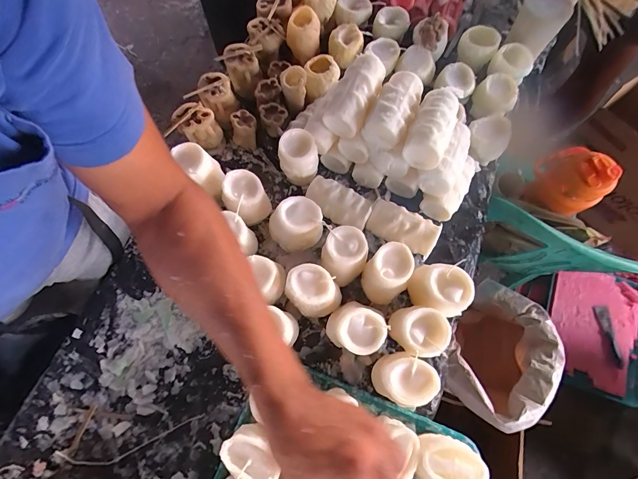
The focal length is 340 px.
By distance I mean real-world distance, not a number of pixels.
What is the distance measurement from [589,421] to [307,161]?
114.3 cm

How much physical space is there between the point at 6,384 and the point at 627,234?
76.17 inches

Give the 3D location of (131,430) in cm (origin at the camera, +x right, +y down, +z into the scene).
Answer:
(-27.8, 28.2, 50.4)

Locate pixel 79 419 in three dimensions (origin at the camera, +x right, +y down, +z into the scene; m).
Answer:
(-0.356, 0.269, 0.507)

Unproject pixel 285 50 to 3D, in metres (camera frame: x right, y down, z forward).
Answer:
(-0.065, -0.364, 0.656)

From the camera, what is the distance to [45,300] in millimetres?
669

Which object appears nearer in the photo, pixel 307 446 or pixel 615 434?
pixel 307 446

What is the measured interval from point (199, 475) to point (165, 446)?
6.6 cm

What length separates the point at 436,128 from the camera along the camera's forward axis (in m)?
0.489

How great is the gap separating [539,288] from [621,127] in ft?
2.251

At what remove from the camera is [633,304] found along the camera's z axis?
117.7 cm

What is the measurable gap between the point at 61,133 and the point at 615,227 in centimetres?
147.8

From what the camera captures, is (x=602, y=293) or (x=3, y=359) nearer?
(x=3, y=359)

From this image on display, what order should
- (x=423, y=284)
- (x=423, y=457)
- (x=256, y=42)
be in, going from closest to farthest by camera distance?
(x=423, y=457) < (x=423, y=284) < (x=256, y=42)

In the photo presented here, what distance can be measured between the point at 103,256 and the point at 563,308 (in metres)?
1.375

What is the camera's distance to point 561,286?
4.020 feet

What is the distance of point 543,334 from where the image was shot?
737mm

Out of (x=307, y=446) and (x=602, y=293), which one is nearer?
(x=307, y=446)

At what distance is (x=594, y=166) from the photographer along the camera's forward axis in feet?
2.460

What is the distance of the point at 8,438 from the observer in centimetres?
50.1

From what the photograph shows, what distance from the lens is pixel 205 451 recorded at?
1.625 ft

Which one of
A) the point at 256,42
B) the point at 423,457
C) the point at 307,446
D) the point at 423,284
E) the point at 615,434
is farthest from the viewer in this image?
the point at 615,434

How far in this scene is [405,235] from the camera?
562mm
